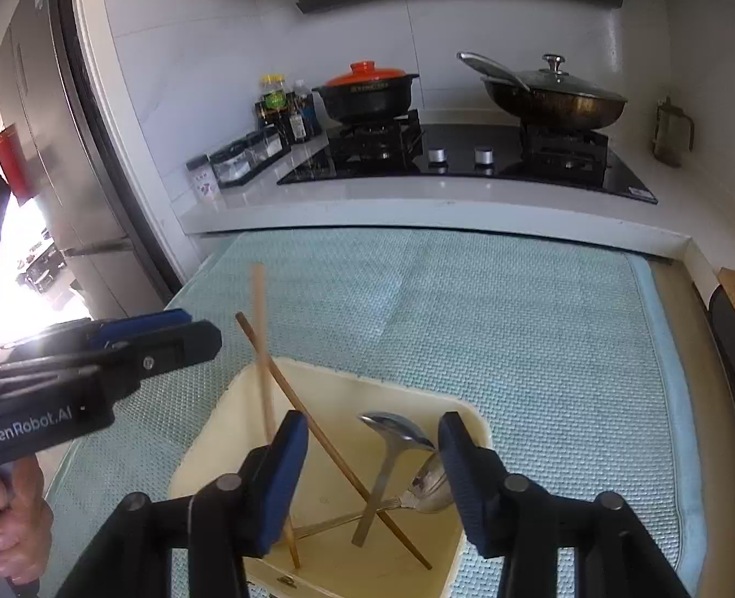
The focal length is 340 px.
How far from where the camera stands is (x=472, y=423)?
0.153m

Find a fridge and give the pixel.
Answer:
(50, 115)

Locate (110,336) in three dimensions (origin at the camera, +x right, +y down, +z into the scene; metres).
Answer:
(-0.132, 0.016, 0.134)

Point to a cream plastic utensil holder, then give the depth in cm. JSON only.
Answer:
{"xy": [214, 433], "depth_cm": 18.2}

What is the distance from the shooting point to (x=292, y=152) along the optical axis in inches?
34.49

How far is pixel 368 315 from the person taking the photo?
40.3 cm

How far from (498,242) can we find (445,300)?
5.60 inches

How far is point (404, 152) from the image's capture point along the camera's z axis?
67.0 cm

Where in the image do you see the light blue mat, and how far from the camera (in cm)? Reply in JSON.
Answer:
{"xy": [514, 322], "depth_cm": 35.2}

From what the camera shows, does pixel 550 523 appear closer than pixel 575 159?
Yes

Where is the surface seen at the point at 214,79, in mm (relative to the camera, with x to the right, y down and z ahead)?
(-413, -608, 697)

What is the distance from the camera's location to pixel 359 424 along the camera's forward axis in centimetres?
20.0

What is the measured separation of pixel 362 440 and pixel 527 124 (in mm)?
671

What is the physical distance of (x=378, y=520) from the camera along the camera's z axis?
22.0cm

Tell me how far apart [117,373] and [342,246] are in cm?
45.1

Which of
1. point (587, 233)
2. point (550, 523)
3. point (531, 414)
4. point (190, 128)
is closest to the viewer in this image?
point (550, 523)

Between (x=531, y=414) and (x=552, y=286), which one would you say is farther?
(x=552, y=286)

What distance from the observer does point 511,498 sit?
6.4 centimetres

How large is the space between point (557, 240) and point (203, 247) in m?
0.751

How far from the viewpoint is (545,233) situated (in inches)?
17.39
